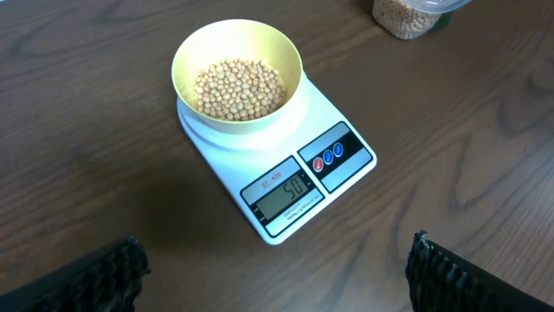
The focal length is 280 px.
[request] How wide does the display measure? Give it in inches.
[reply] 0.8 in.
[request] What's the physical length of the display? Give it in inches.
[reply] 2.0 in.
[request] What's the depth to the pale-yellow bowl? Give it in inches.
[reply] 11.5 in.
